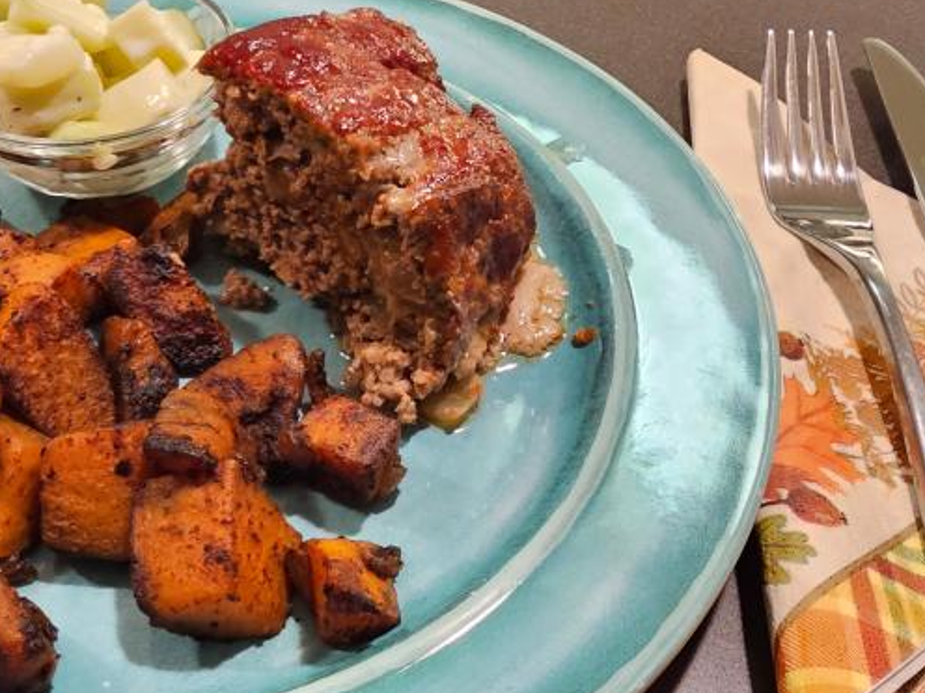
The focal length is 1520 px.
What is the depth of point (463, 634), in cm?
29.6
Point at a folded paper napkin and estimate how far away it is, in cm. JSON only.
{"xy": [860, 459], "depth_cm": 33.9}
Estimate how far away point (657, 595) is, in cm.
29.8
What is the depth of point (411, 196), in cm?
33.5
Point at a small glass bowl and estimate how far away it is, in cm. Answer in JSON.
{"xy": [86, 155], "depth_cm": 36.6}
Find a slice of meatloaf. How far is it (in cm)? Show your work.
Location: (372, 198)
Edge pixels: (267, 23), (476, 373)
Size in pixels = sqrt((476 - 267)^2 + (373 - 23)^2) = 408 px
True size: about 9.4 cm
Distance from the camera = focal length * true size / size in pixels = 1520 * 9.4 / 408 = 35.0 cm
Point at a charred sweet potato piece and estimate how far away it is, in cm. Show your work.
Location: (211, 556)
Edge pixels: (172, 477), (254, 639)
Size in pixels = sqrt((254 - 172)^2 + (639 - 477)^2) = 182 px
True size: about 3.5 cm
Distance from the camera = focal length * true size / size in pixels = 1520 * 3.5 / 182 = 29.2 cm
